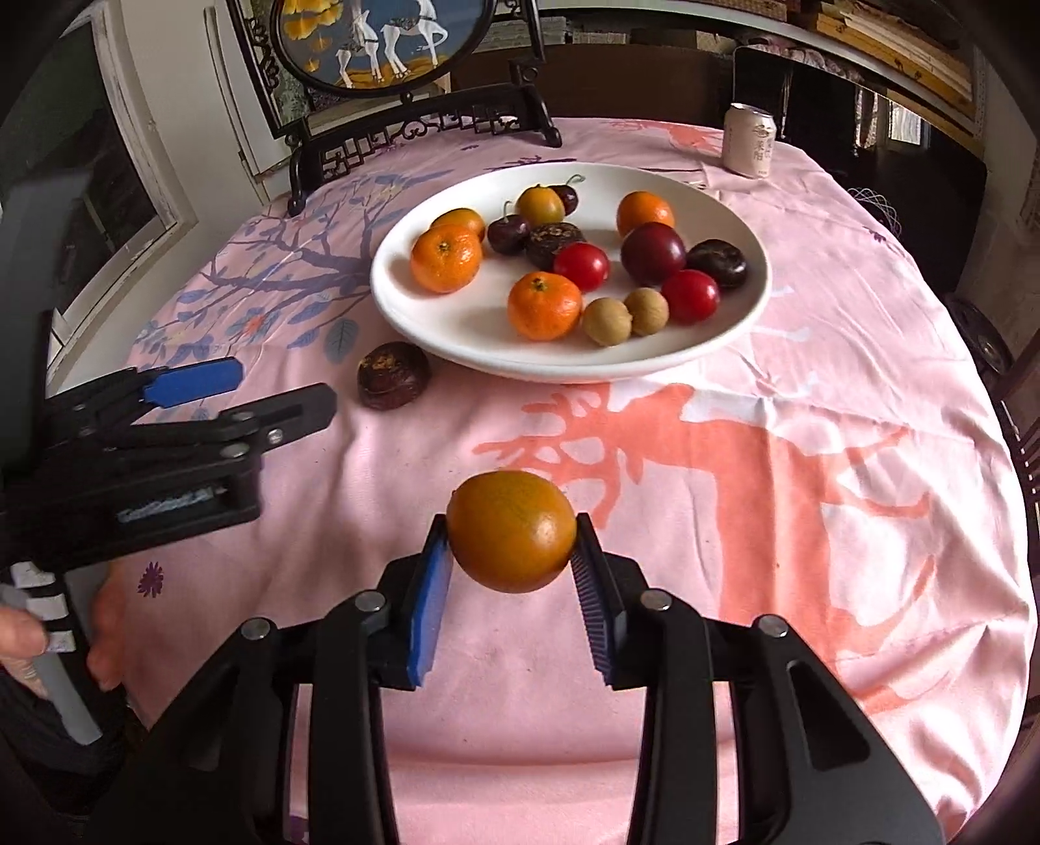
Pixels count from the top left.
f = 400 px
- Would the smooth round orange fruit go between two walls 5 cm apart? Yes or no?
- yes
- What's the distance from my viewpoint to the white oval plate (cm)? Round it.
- About 17 cm from the camera.
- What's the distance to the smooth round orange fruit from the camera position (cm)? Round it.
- Maybe 10 cm.
